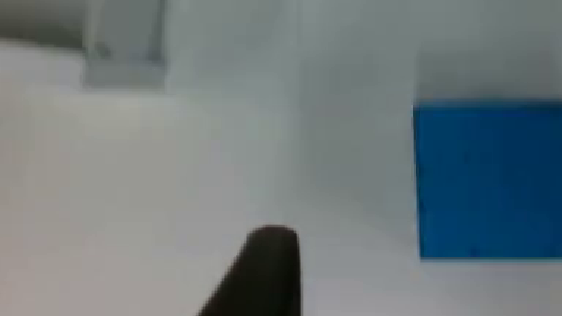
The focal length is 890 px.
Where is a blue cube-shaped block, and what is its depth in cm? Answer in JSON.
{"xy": [496, 173], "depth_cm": 26.7}
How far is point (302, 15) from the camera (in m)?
0.333
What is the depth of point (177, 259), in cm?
31.6
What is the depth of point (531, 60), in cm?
32.2
